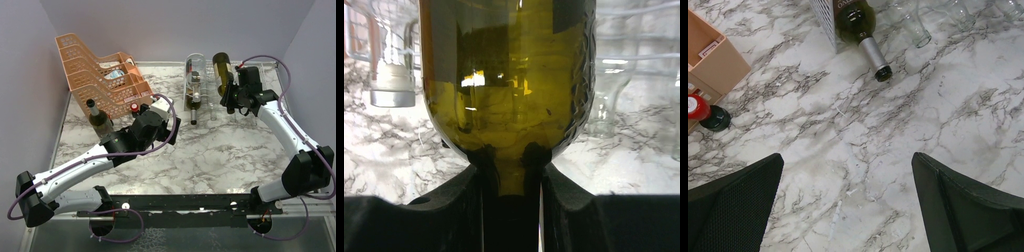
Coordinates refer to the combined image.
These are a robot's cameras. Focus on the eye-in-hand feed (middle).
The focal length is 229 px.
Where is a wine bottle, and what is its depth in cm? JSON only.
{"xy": [509, 78], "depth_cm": 8.7}
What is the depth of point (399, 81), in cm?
17.7
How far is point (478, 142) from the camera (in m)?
0.096
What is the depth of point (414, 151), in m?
0.368
